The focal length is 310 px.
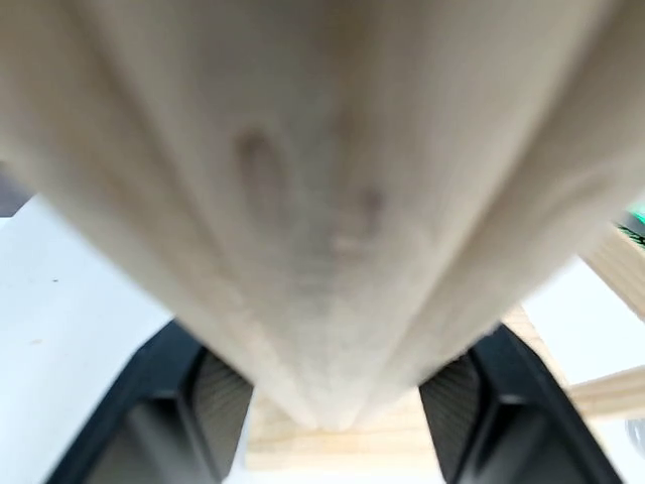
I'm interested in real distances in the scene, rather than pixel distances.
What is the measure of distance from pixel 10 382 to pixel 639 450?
17.21 inches

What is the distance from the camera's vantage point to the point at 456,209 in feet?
0.143

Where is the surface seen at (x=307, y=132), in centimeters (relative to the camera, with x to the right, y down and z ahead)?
(-0.3, -1.5, 3.9)

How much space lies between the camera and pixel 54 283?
0.251 meters

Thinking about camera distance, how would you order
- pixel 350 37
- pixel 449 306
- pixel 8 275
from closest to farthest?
pixel 350 37, pixel 449 306, pixel 8 275

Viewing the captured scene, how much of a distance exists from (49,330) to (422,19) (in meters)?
0.296

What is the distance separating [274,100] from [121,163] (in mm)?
22

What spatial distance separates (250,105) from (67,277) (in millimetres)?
306

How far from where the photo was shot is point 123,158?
0.134 feet

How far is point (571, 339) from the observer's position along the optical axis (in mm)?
294

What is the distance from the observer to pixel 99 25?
0.036 meters

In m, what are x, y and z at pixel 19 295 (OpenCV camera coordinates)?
(-0.242, 0.032, 0.238)

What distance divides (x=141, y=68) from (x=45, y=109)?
14 millimetres

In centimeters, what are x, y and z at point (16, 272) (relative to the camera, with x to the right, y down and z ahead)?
(-26.0, 1.5, 25.3)

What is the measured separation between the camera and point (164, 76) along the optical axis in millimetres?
37

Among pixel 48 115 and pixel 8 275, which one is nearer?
pixel 48 115

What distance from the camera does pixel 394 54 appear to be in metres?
0.037

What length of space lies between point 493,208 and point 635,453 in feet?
0.983

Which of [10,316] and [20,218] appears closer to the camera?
[10,316]

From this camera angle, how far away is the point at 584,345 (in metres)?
0.289

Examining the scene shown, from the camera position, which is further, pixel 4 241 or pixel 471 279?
pixel 4 241

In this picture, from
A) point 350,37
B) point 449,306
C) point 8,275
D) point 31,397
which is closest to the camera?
point 350,37

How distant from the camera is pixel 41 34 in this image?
0.123 ft
